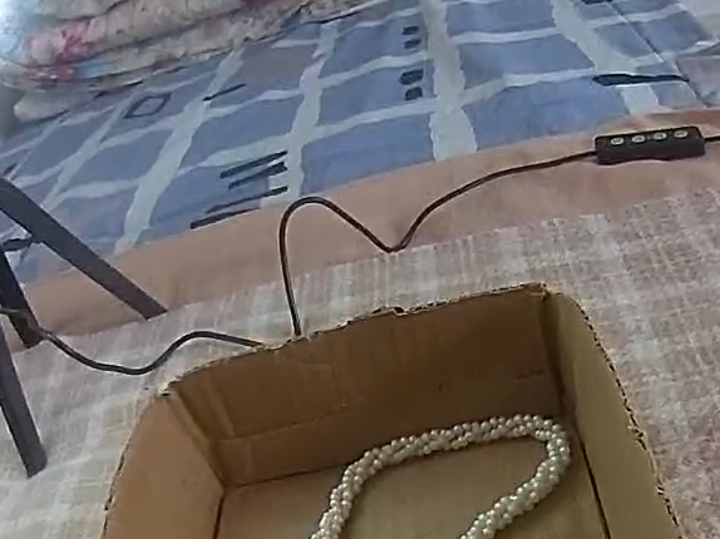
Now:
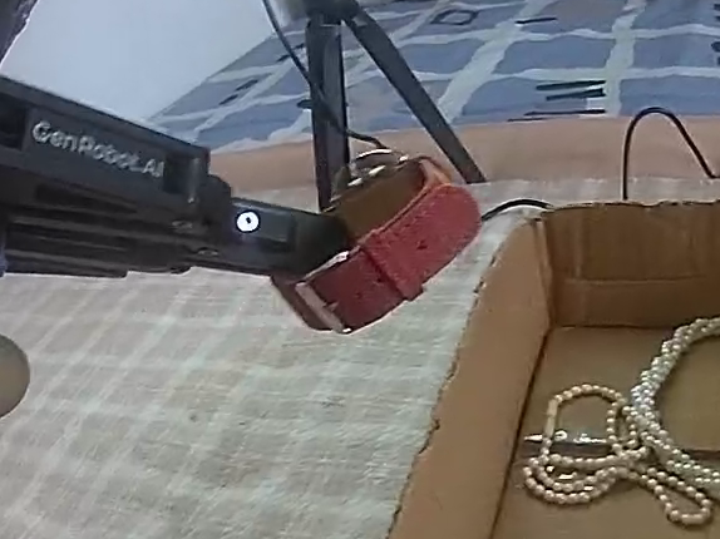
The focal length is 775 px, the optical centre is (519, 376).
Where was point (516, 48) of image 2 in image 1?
[203, 130]
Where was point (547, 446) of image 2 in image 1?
out of view
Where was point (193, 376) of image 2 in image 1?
out of view
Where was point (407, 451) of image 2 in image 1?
out of view
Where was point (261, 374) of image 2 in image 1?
out of view
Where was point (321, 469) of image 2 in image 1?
out of view
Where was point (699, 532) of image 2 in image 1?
out of view
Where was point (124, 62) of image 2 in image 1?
out of view
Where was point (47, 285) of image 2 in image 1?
out of view
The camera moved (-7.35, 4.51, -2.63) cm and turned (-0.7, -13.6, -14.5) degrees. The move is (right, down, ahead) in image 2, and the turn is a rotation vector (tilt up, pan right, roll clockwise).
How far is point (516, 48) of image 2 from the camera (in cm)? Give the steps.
Same point in image 1: (203, 130)
Lens distortion: too large to triangulate
Estimated depth ≈ 81.1 cm
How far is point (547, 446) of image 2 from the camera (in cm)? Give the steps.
Same point in image 1: out of view, so can't triangulate
Estimated depth ≈ 30.0 cm
